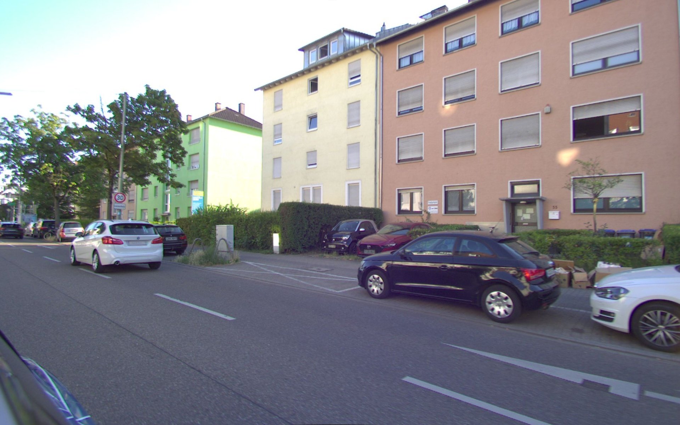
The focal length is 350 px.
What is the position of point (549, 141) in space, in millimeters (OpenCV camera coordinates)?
(9506, -3004, 15657)

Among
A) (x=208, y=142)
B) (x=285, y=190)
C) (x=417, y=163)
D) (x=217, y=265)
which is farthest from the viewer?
(x=208, y=142)

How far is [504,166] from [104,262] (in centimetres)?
1644

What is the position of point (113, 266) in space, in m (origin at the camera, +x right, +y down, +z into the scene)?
(-5.95, 1.44, 9.52)

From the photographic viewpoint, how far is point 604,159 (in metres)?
14.3

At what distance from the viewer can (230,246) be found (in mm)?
13496

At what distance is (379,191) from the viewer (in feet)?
71.1

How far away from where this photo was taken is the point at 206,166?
3550cm

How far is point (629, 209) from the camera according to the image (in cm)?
1389

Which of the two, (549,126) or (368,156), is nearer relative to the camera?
(549,126)

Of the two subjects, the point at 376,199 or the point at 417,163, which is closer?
the point at 417,163

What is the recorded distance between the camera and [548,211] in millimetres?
15577

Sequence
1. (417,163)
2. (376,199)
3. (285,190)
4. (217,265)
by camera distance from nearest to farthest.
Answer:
(217,265), (417,163), (376,199), (285,190)

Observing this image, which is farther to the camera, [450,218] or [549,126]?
[450,218]

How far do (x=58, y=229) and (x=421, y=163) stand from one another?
27.8 m

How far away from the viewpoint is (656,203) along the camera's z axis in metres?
13.3

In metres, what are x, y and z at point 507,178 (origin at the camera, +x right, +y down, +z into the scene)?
(8.18, -1.51, 16.76)

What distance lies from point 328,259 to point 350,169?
10627 mm

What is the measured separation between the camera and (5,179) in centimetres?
3192

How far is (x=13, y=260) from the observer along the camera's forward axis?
13374mm

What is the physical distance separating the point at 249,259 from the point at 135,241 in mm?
4886

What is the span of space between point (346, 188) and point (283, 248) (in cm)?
879

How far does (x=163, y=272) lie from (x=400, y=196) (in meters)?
13.9
